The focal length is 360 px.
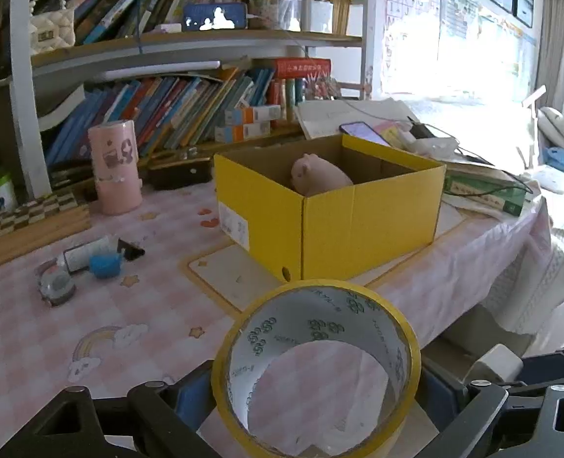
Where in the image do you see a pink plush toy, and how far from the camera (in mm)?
(318, 174), 532 mm

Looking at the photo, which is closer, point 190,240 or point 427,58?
point 190,240

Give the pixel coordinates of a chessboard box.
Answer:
(20,233)

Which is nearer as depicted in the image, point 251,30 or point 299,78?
point 251,30

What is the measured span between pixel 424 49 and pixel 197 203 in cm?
157.5

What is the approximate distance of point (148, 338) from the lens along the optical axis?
33.6cm

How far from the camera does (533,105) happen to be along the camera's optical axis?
1.91 m

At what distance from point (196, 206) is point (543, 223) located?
0.83 m

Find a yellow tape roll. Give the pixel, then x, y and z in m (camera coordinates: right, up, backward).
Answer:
(343, 326), at (0.027, -0.043, -0.158)

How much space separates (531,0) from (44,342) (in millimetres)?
3763

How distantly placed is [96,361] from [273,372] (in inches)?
6.94

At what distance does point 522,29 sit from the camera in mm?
2259

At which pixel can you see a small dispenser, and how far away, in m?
(106,267), 0.424 m

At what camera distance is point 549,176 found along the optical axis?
1902 mm

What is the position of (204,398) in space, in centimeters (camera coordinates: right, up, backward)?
(-2.8, -5.7, -11.5)

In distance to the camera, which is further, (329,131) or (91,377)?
(329,131)

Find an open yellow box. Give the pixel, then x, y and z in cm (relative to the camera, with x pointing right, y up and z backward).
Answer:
[367, 218], at (9.3, 1.2, -39.4)

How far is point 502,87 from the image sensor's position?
7.469 ft

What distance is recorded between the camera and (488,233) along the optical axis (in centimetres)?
53.6

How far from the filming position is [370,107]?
924mm

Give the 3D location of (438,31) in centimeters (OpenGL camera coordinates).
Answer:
(79.6, 109.6, -163.5)

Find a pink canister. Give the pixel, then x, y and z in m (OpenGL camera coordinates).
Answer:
[116,169], at (-0.292, 0.110, -0.593)

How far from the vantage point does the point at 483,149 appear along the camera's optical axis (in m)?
1.97
